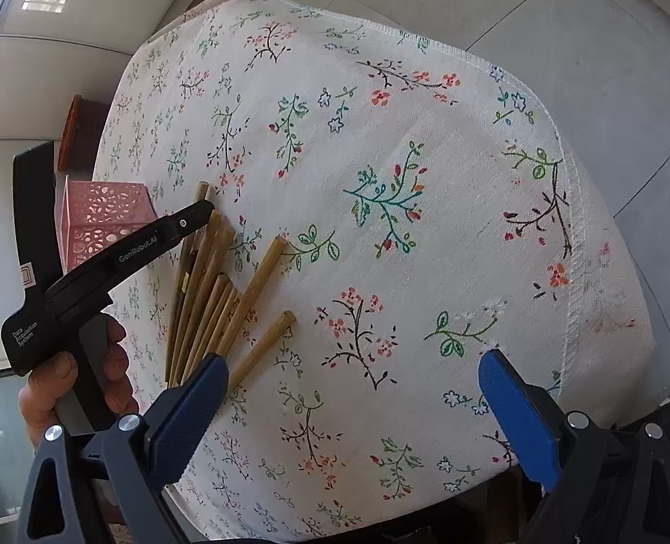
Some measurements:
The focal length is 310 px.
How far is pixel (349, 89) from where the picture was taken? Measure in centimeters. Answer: Around 15.1 centimeters
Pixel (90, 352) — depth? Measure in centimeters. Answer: Around 13.6 centimeters
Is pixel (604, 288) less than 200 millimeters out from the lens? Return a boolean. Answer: True
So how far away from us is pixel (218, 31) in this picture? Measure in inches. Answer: Around 8.6 inches
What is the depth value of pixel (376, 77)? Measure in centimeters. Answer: Around 14.6 centimeters
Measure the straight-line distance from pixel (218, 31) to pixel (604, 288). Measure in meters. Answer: Around 0.346 meters
